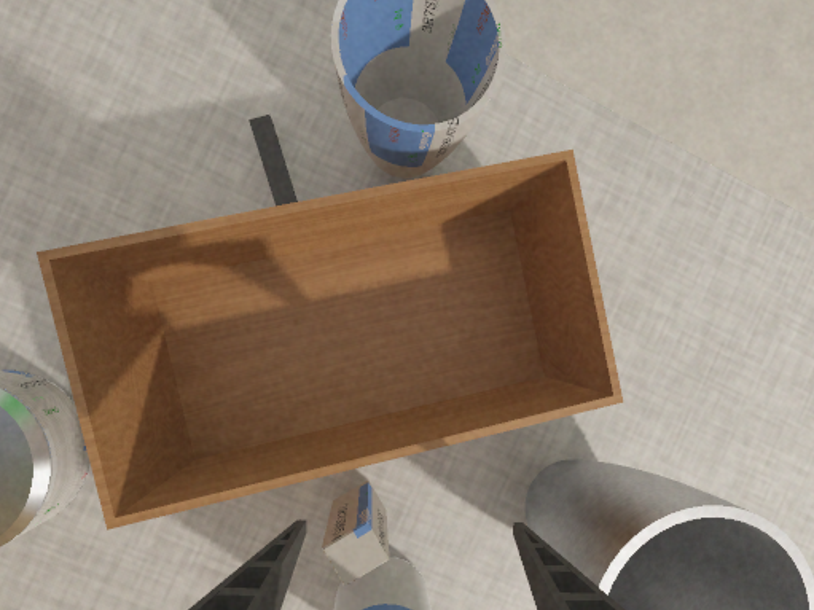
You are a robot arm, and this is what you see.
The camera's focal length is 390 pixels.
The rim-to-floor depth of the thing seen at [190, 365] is 6.6cm.
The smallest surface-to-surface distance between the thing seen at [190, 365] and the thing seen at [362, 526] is 3.2cm.
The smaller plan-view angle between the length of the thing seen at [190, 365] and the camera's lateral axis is 12 degrees.
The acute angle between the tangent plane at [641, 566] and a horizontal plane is 77 degrees.
